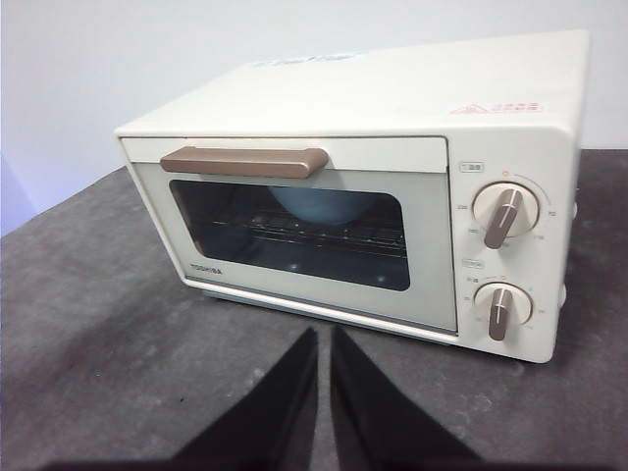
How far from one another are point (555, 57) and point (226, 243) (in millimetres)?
307

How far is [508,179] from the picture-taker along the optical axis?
25.1cm

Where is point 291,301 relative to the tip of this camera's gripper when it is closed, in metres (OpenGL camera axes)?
(-0.029, -0.035, -0.296)

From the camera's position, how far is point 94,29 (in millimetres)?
825

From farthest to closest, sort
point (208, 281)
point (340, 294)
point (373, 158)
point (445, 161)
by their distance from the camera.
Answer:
point (208, 281)
point (340, 294)
point (373, 158)
point (445, 161)

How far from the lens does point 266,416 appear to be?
77mm

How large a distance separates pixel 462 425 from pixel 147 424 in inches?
9.87

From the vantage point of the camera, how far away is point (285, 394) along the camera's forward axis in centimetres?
8.4

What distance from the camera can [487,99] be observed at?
0.891 feet

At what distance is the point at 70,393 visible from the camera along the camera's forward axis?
0.41 meters

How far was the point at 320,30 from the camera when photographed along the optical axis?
67.2 cm

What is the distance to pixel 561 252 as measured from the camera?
10.34 inches

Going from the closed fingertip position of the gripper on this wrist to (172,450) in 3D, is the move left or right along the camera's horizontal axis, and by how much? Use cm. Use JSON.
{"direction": "left", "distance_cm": 11.6}

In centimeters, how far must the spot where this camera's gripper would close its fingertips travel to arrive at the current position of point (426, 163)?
17.5

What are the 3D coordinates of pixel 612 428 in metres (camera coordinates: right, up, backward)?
(0.194, -0.130, -0.294)

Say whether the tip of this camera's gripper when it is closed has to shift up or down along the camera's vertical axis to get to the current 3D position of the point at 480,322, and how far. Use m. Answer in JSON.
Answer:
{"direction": "down", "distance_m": 0.034}

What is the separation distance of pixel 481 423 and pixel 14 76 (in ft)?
3.77

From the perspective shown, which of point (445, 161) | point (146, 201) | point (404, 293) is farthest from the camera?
point (146, 201)

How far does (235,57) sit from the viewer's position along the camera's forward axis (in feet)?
2.46

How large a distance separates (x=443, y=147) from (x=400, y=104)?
0.06 m

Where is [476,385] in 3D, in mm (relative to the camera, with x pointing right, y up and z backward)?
(119, -116, -342)

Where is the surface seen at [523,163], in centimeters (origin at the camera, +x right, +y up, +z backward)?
(11.0, 3.8, -24.2)

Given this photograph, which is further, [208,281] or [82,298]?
[82,298]

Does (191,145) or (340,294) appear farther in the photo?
(340,294)

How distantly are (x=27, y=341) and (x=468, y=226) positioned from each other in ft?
1.59

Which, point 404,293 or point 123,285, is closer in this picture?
point 404,293

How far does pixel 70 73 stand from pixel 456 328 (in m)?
0.93
